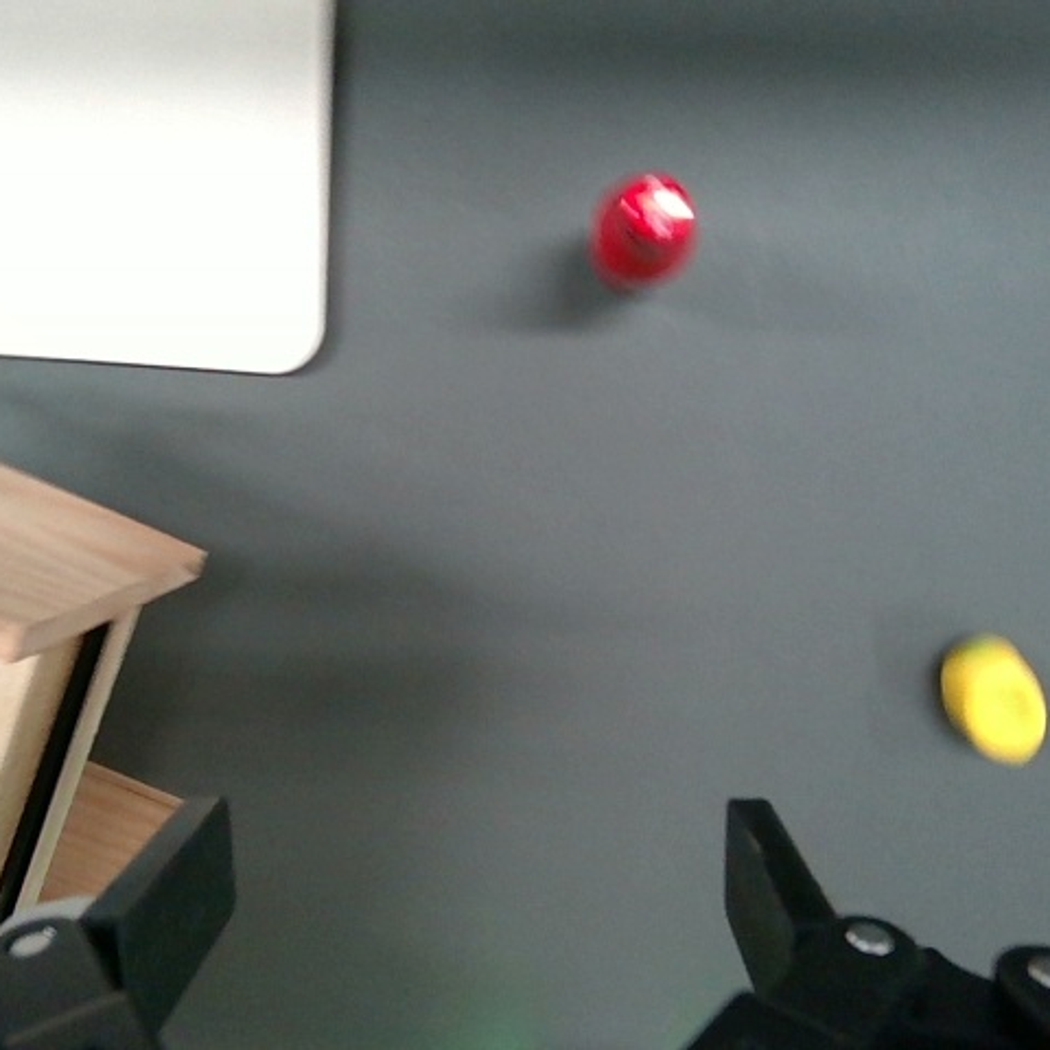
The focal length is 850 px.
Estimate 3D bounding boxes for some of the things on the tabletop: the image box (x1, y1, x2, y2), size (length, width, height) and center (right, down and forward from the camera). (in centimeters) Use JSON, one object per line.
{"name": "red ball", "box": [591, 173, 696, 291], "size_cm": [4.3, 4.1, 19.0], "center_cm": [5.7, -15.1, 46.4]}
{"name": "yellow ball", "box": [941, 637, 1048, 766], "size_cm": [8.3, 5.9, 4.0], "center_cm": [32.2, 11.9, 58.4]}

